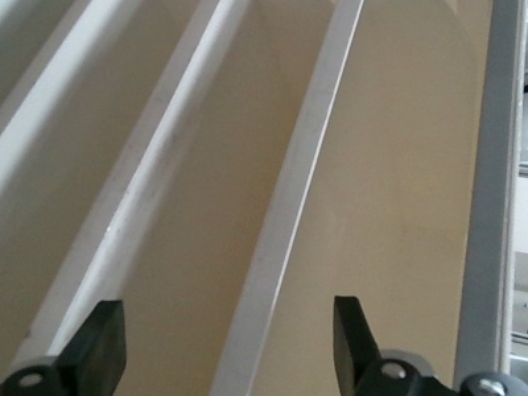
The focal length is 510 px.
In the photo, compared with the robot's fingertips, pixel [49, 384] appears lower.
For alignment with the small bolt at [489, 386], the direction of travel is right.
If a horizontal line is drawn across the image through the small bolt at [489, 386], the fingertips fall above it.
